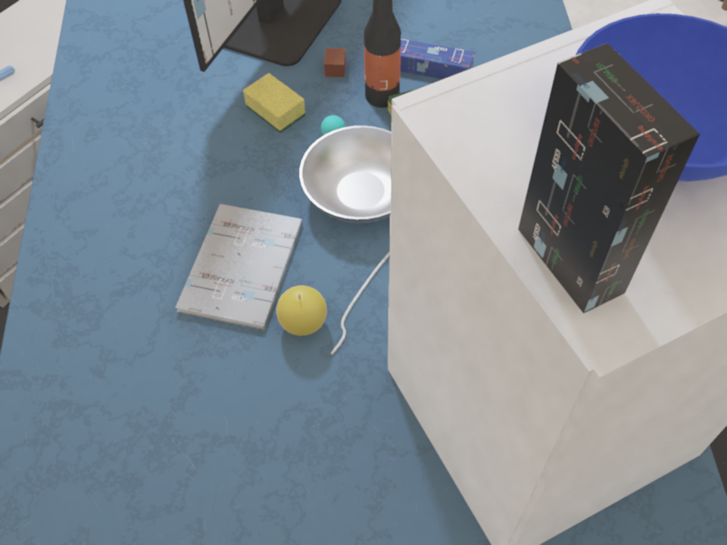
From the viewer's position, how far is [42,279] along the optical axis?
1.224m

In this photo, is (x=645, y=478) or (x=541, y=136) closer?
(x=541, y=136)

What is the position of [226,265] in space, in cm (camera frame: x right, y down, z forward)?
(-20.4, -1.1, 121.8)

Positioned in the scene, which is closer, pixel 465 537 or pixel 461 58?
pixel 465 537

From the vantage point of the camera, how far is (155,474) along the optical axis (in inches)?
41.49

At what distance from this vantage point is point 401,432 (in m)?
1.080

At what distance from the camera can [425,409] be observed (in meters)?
1.027

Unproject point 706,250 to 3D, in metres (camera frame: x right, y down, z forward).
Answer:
(0.260, -0.017, 0.621)

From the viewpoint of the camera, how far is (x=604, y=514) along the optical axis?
3.334 ft

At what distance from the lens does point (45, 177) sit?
1.334 metres

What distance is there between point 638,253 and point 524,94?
8.68 inches

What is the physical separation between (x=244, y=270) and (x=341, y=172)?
0.786 feet

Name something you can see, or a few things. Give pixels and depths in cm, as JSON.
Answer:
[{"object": "bowl", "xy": [350, 174], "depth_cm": 132.1}, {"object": "box", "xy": [601, 174], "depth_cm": 49.7}]

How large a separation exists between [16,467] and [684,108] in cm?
90.2

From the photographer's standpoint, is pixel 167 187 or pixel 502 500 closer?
pixel 502 500

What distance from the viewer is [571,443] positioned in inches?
26.54

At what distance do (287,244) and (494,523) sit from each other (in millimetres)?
516

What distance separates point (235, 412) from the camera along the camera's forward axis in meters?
1.100
